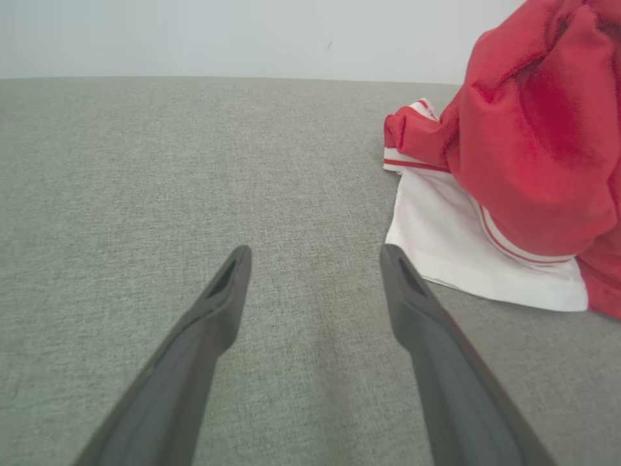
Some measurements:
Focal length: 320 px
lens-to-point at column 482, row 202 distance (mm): 174
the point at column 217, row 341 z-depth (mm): 82
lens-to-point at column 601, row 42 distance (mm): 138
